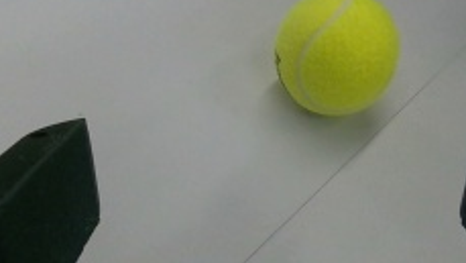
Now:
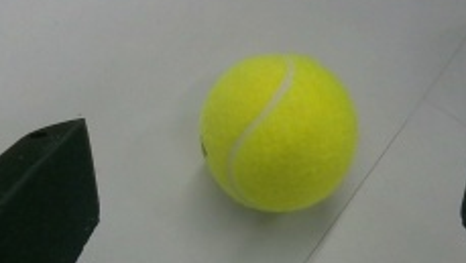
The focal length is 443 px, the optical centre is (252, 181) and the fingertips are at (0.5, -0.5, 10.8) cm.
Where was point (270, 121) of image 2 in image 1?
[333, 27]
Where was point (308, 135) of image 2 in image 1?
[361, 40]
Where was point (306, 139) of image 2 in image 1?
[359, 43]
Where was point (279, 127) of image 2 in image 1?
[340, 32]
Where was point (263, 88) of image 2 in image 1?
[329, 5]
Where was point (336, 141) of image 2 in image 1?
[383, 48]
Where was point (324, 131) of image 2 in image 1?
[374, 38]
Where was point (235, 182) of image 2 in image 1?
[301, 79]
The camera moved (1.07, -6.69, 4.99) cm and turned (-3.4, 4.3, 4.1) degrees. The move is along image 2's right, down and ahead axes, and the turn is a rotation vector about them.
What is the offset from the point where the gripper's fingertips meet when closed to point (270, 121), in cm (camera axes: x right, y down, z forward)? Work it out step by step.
In image 1: (333, 27)
Lens distortion: small
With the camera's turn undone = (333, 27) rotated by (3.4, -4.3, -4.1) degrees = (288, -6)
Parallax in y = -6 − 121 = -127 px
Pixels from centre = -6 − 181 = -187 px
Depth = (focal length × move down − pixels from centre × move ahead) ÷ parallax = (443 × (-6.69) − (-187) × 4.99) ÷ (-127) = (-2963.67 − (-933.13)) ÷ (-127) = -2030.54 ÷ (-127) = 16.0 cm
Right of the camera = (x − centre x) × depth ÷ focal length = (270 − 252) × 16.0 ÷ 443 = 0.7 cm
Down from the camera = (y − centre y) × depth ÷ focal length = (121 − 181) × 16.0 ÷ 443 = -2.2 cm
From the fingertips = (right, down, depth) − fingertips = (0.7, -2.2, 16.0) − (0.5, -0.5, 10.8) = (0.2, -1.7, 5.2) cm
Between the fingers? no
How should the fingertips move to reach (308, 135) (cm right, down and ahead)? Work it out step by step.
In image 1: (361, 40)
Lens distortion: small
With the camera's turn undone = (361, 40) rotated by (3.4, -4.3, -4.1) degrees = (317, 6)
Parallax in y = 6 − 135 = -129 px
Pixels from centre = 6 − 181 = -175 px
Depth = (focal length × move down − pixels from centre × move ahead) ÷ parallax = (443 × (-6.69) − (-175) × 4.99) ÷ (-129) = (-2963.67 − (-873.25)) ÷ (-129) = -2090.42 ÷ (-129) = 16.2 cm
Right of the camera = (x − centre x) × depth ÷ focal length = (308 − 252) × 16.2 ÷ 443 = 2.0 cm
Down from the camera = (y − centre y) × depth ÷ focal length = (135 − 181) × 16.2 ÷ 443 = -1.7 cm
From the fingertips = (right, down, depth) − fingertips = (2.0, -1.7, 16.2) − (0.5, -0.5, 10.8) = (1.5, -1.2, 5.4) cm
Between the fingers? no
